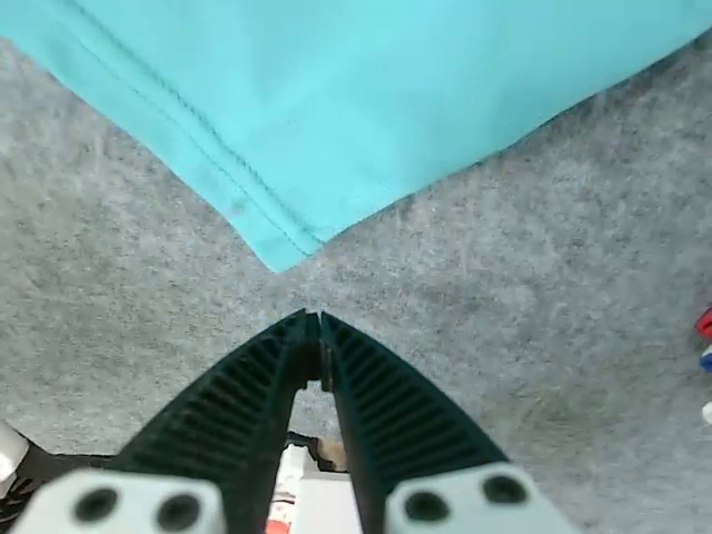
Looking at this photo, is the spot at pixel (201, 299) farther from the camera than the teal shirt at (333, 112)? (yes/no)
yes
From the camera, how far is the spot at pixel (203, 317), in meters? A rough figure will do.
roughly 0.22m
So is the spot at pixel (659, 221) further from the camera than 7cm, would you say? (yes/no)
yes
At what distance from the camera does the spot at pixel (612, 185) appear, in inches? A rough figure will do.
roughly 7in
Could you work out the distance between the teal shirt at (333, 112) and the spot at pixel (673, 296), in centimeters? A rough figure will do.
roughly 15cm
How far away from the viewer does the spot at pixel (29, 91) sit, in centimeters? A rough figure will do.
roughly 16cm
